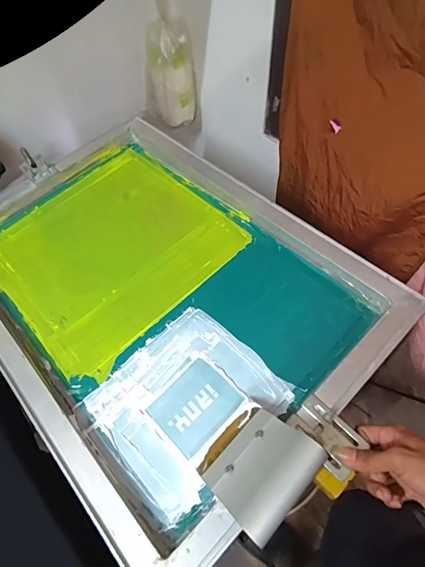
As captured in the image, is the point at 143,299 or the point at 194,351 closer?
the point at 194,351

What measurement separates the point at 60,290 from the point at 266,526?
17.21 inches

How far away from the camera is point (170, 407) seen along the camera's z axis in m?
0.46

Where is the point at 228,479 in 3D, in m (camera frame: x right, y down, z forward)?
(0.016, 0.196, 0.361)

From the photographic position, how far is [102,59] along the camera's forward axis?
82.3 centimetres

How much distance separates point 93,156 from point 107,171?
4.4 centimetres

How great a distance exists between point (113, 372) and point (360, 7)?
0.59 meters

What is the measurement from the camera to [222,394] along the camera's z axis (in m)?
0.46

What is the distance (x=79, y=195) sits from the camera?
691 millimetres

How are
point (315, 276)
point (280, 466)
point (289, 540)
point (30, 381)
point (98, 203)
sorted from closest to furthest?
point (280, 466) → point (30, 381) → point (315, 276) → point (98, 203) → point (289, 540)

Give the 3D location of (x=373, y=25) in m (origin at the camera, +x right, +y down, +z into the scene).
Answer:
(0.211, -0.338, 0.474)

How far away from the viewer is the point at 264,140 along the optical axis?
2.850 ft

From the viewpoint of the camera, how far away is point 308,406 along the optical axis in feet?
1.36

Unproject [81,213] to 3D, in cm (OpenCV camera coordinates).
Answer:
(-24.3, -12.9, 66.8)

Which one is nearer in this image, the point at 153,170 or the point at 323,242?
the point at 323,242

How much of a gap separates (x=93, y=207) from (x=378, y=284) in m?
0.50

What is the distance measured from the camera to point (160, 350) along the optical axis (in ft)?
1.64

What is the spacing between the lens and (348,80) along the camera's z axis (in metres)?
0.55

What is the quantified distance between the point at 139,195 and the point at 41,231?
7.42 inches

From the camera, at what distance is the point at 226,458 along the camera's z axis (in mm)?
383

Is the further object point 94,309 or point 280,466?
point 94,309

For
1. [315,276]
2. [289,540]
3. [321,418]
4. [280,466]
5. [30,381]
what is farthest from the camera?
[289,540]

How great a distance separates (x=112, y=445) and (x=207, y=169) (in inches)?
18.75
